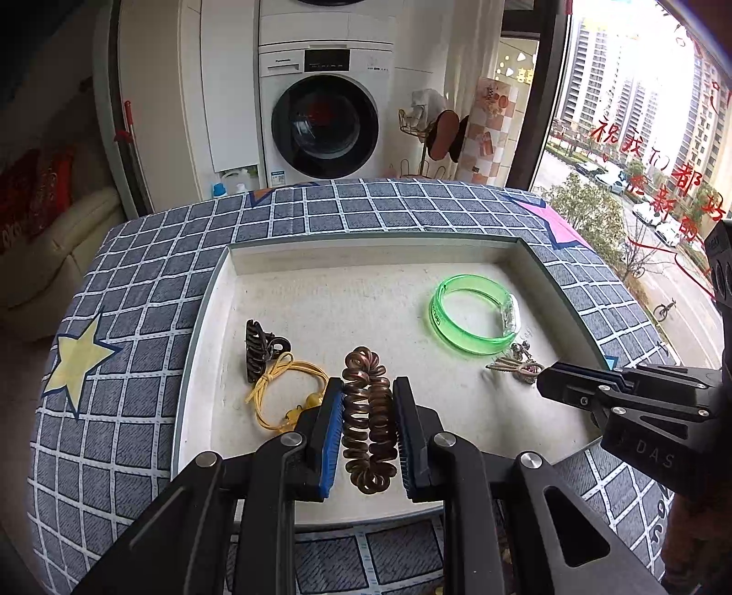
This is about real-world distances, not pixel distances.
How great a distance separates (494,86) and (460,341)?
0.998 meters

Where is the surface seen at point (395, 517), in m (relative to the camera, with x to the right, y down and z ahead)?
(0.012, 0.090, 0.100)

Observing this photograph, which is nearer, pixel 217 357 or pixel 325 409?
pixel 325 409

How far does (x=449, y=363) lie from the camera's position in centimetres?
19.3

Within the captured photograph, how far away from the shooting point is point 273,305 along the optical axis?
8.64 inches

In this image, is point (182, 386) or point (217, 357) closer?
point (182, 386)

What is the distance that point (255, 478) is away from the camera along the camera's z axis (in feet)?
0.197

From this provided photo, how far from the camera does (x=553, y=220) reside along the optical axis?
0.387 metres

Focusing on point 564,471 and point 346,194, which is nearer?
point 564,471

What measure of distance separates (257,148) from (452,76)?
1.000 m

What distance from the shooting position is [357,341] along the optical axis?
0.201 meters

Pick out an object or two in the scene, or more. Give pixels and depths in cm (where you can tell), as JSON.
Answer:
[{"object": "green bangle", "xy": [473, 315]}, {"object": "shallow white tray", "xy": [219, 293], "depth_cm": 20.2}, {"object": "beige hair tie", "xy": [512, 365]}, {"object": "brown spiral hair tie", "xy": [368, 421]}, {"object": "blue checked cloth", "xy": [137, 283], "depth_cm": 23.3}, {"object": "yellow hair tie", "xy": [278, 393]}]

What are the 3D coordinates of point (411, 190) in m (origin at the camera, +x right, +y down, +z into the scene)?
(0.061, -0.179, 0.382)

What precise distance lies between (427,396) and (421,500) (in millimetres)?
110

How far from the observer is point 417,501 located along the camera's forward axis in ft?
0.221

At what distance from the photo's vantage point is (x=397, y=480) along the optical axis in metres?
0.140

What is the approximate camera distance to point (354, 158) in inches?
42.12

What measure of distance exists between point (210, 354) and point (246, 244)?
0.103 m
